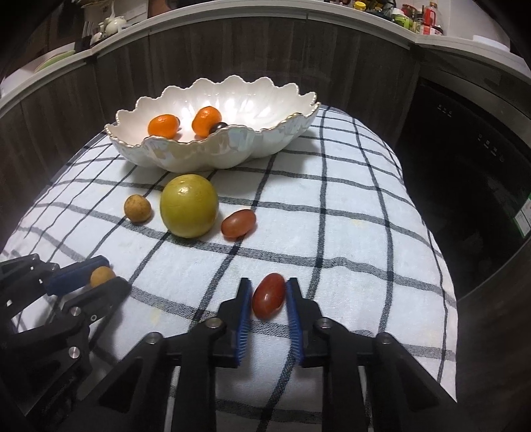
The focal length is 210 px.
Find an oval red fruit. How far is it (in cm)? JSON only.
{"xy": [268, 297], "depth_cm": 11.0}
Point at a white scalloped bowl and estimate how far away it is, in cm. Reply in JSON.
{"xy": [264, 116], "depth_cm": 30.0}
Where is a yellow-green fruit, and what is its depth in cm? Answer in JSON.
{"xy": [189, 200], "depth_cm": 13.1}
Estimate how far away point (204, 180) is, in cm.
14.3
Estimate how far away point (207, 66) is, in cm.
54.3
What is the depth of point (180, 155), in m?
0.153
